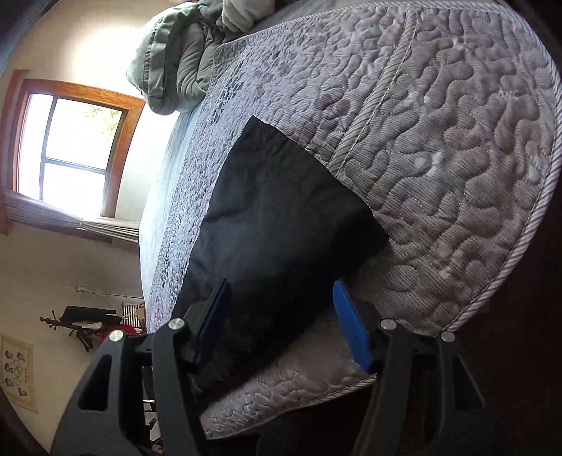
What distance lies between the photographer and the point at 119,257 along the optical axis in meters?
2.069

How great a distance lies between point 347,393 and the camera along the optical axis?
0.450 feet

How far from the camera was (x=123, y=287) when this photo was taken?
2300 mm

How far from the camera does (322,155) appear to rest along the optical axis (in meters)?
0.187

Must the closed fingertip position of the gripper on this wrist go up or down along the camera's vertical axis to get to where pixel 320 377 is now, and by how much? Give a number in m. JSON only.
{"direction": "down", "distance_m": 0.092}

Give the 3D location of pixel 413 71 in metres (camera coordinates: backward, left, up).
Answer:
(-0.118, -0.110, 0.133)

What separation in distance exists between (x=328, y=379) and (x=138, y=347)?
153 mm

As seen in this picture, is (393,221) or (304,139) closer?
(393,221)

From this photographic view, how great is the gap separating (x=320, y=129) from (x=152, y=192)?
1488mm

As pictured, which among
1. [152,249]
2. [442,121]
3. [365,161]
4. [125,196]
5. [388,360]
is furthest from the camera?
[125,196]

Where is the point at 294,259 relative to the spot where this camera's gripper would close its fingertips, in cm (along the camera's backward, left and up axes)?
(-1.8, -0.7, 1.6)

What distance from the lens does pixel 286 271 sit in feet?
0.496

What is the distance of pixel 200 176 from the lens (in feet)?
1.468

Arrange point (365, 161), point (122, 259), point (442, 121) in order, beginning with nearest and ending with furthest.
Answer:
point (442, 121), point (365, 161), point (122, 259)

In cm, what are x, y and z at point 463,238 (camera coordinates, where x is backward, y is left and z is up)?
(-9.5, -10.9, -0.5)

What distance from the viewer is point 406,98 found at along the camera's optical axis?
127 mm

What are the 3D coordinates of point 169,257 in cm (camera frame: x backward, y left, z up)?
(-62.7, 36.6, -9.1)

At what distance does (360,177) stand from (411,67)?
116mm

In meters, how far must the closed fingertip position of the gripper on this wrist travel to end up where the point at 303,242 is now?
0.034

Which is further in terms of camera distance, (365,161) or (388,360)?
(365,161)

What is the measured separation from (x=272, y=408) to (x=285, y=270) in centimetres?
18.2

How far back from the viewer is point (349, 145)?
165mm

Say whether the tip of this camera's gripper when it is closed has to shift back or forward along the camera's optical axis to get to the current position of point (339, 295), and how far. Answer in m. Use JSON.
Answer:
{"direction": "back", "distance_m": 0.024}

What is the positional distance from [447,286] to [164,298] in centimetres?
76.6

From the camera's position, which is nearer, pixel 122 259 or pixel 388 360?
pixel 388 360

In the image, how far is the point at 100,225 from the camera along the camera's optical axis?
1.627 meters

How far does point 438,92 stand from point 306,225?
148 mm
